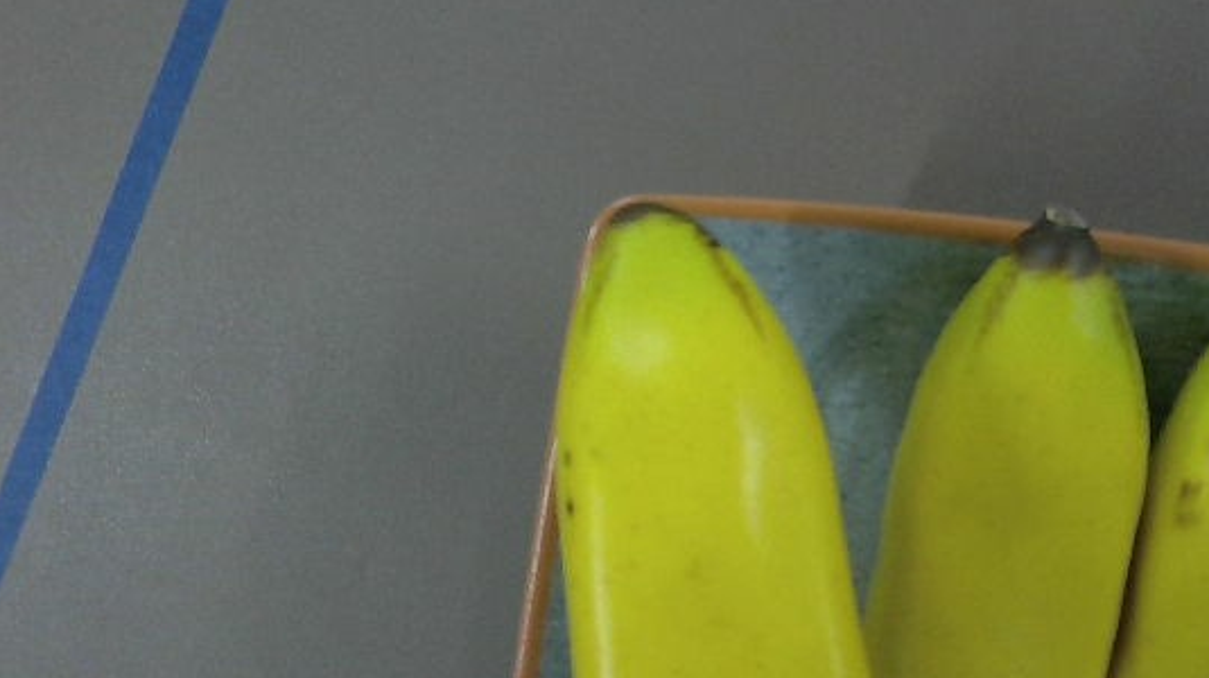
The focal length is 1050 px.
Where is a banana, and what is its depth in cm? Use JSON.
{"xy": [717, 645], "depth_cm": 12.0}
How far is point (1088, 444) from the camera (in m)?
0.151
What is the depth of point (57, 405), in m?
0.273
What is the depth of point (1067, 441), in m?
0.151
